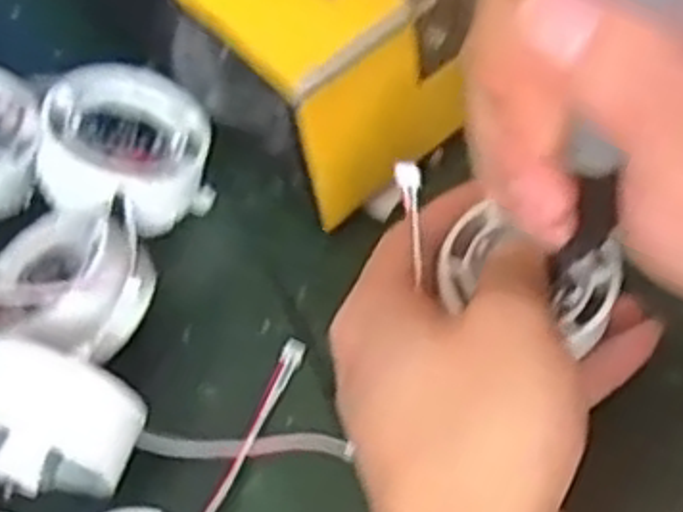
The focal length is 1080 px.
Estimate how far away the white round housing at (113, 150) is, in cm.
36.8
